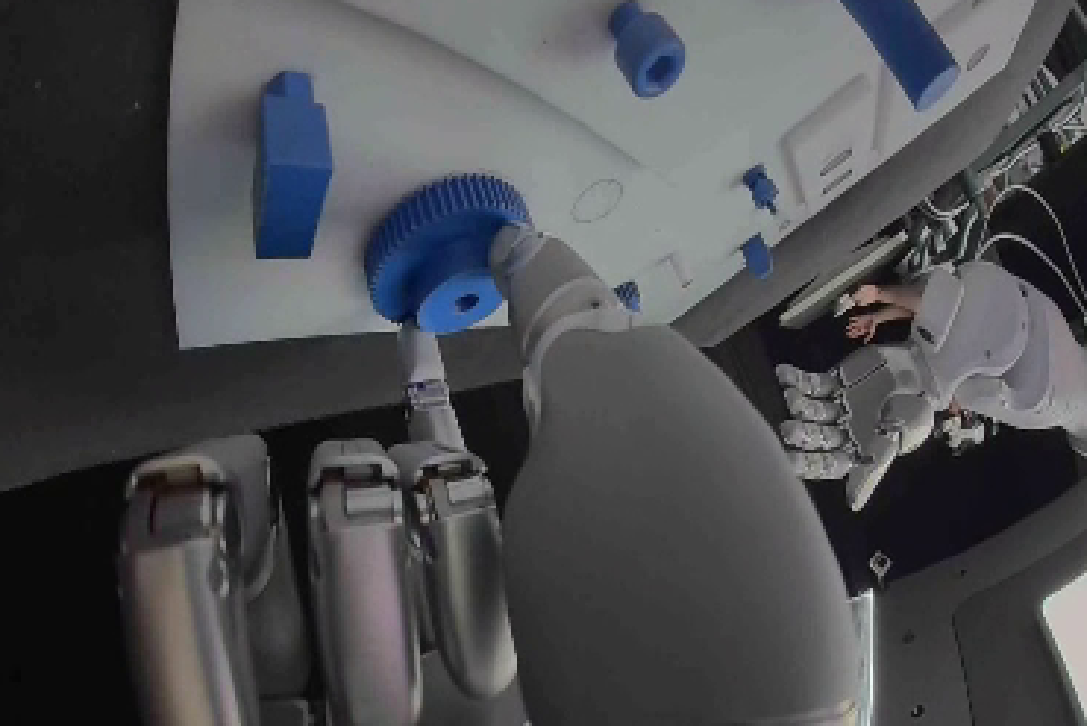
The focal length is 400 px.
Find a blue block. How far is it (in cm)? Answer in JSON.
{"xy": [286, 160], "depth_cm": 5.7}
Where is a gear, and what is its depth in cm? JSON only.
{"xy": [442, 248], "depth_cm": 12.1}
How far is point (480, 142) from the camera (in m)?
0.105
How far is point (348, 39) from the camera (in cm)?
6.3
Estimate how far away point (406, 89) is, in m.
0.080
